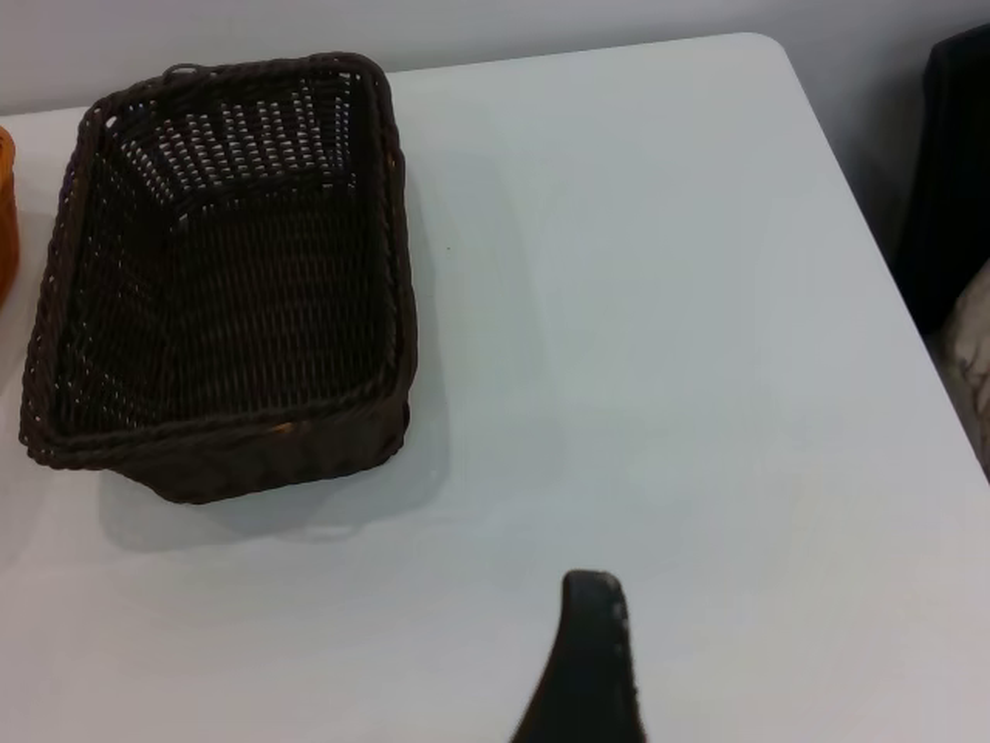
Query: how wide the black basket at [226, 270] is? Round it.
Result: Approximately 0.19 m
Query: Camera distance of the black basket at [226, 270]? Round it.
Result: Approximately 0.61 m
